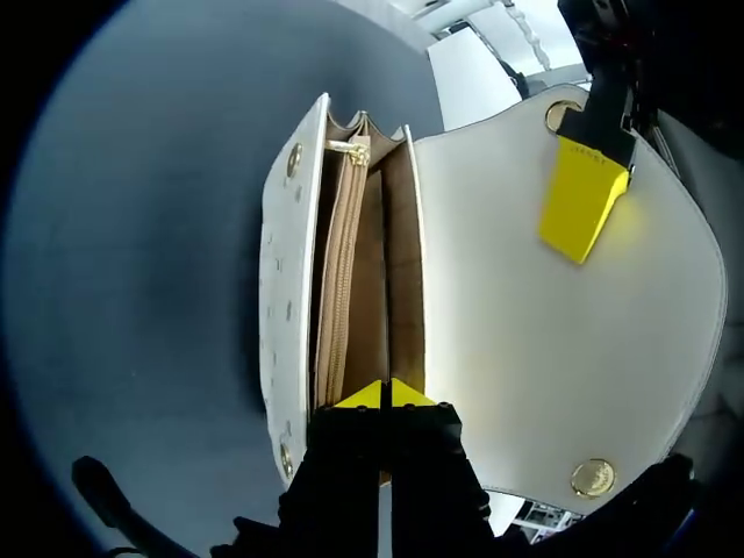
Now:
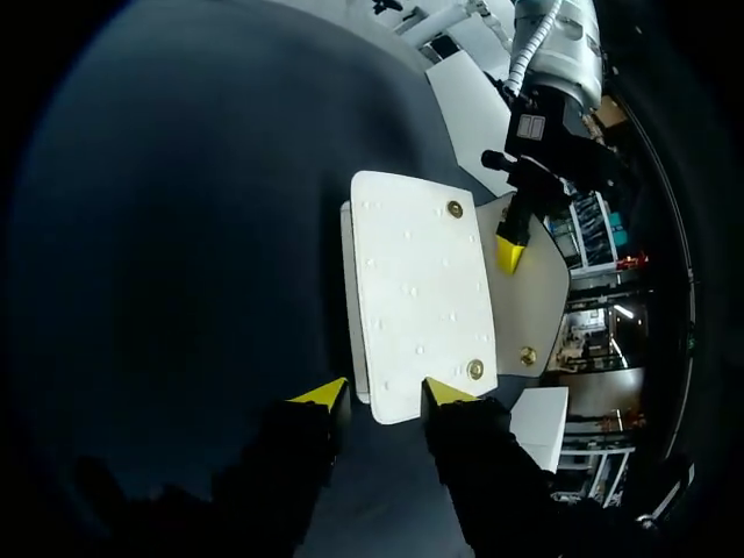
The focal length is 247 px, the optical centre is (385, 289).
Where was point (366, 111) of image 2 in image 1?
[328, 80]
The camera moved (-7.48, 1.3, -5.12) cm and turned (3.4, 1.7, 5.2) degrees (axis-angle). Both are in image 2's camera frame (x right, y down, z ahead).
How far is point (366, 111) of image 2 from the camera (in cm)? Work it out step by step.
In image 1: (328, 80)
Lens distortion: too large to triangulate
Estimated depth ≈ 28.6 cm
